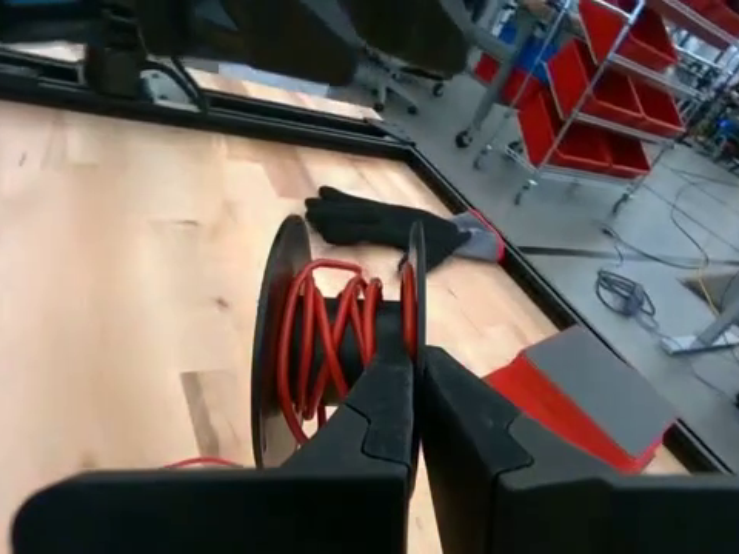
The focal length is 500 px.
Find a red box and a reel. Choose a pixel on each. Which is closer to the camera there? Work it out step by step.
Red box: pixel (610, 105), depth ≈ 281.8 cm
Reel: pixel (324, 336), depth ≈ 11.2 cm
Comparison: 11.2 < 281.8
Closer to the camera: reel
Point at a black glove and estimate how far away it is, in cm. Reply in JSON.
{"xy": [354, 220], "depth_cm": 47.2}
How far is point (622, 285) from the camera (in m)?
2.606
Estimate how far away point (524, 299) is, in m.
0.509
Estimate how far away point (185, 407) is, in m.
0.272
